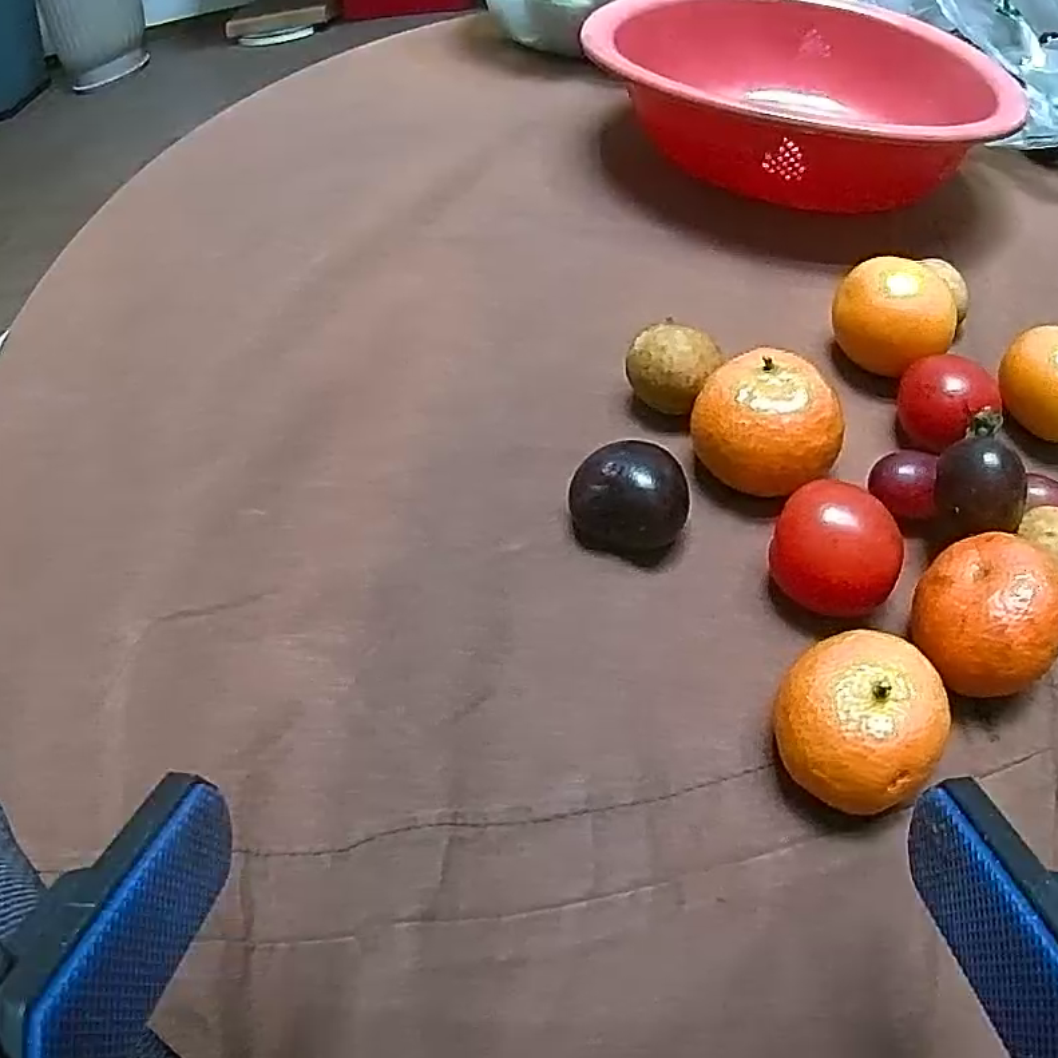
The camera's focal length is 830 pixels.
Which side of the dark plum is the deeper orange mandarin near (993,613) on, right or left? right
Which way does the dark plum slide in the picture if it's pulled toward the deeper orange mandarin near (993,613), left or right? right
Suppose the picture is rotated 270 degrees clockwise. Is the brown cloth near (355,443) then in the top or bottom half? bottom
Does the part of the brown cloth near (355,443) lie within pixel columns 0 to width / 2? yes
